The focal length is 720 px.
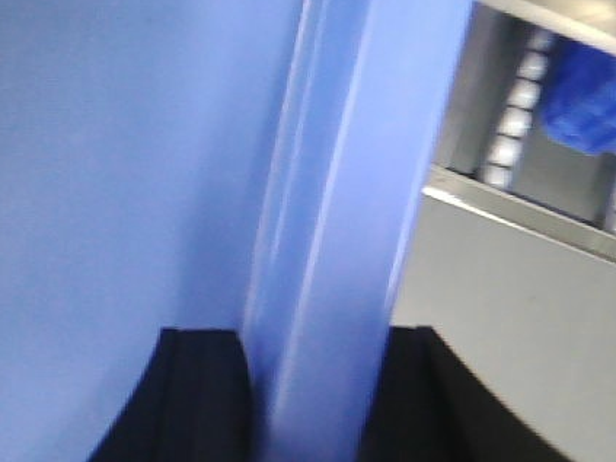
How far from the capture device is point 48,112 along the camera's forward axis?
16.0cm

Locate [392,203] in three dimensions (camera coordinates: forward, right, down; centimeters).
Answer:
(9.7, 1.1, -0.4)

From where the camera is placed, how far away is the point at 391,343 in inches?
4.08

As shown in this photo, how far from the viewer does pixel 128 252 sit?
0.16 metres

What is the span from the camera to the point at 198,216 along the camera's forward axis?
0.16 metres

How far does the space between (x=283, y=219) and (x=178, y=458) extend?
1.71 inches

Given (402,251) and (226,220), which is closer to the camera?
(402,251)

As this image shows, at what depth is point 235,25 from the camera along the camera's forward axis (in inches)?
6.35

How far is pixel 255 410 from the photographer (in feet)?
0.33

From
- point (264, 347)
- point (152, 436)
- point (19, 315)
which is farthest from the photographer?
point (19, 315)

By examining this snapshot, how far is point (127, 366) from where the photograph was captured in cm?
15.8

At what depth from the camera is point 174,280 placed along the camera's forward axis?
0.521 feet

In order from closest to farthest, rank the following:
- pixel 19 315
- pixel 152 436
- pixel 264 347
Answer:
pixel 152 436 → pixel 264 347 → pixel 19 315

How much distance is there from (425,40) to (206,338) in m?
0.05

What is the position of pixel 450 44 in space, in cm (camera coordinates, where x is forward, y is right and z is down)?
(9.6, 1.9, -2.5)

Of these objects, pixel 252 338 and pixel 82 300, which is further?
pixel 82 300

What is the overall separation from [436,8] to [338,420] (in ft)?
0.18

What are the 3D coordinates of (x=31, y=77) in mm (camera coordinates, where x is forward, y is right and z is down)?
(160, -63, -35)

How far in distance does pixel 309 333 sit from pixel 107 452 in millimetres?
29

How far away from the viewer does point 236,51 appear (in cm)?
16.1

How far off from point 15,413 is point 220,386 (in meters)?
0.08

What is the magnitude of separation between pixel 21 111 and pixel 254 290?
0.217ft

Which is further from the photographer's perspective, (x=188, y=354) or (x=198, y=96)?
(x=198, y=96)
